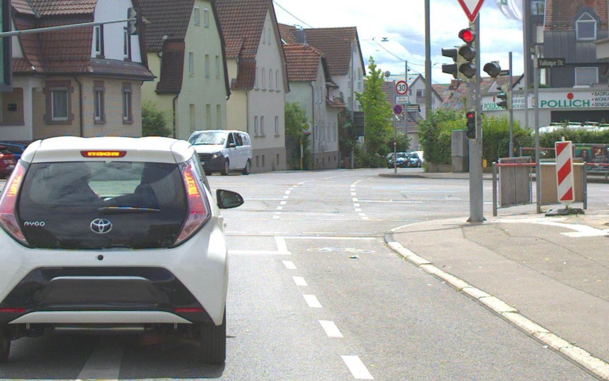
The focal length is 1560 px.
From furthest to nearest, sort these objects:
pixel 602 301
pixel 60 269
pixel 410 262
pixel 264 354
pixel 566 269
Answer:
pixel 410 262 > pixel 566 269 > pixel 602 301 > pixel 264 354 > pixel 60 269

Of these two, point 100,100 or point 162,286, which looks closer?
point 162,286

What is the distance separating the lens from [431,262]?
18927 millimetres

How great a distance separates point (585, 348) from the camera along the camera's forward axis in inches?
445

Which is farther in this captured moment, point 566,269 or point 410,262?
point 410,262

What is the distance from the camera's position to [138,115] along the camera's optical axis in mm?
77038

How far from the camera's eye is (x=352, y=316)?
13269mm

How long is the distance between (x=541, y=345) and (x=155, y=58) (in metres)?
68.0

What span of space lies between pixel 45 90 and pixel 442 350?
6111cm

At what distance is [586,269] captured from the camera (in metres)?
17.0

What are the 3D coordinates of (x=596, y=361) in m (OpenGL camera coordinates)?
(1.99, -1.15, -10.71)

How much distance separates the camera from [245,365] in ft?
33.8

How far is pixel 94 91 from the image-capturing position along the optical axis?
71378 millimetres

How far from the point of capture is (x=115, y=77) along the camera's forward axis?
73.3 meters

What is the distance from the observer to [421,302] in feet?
47.6

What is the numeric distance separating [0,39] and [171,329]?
4860 cm

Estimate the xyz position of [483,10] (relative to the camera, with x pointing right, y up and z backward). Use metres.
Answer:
(2.97, 2.96, -25.84)

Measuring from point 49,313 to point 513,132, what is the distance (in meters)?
48.1

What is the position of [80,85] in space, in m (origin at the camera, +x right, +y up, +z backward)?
(-10.33, 4.83, -71.55)

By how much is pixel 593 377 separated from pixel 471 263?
8381 mm

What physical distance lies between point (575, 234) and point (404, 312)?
8.66m

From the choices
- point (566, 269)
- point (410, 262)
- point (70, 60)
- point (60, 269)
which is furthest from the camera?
point (70, 60)

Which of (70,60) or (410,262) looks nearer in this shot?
(410,262)
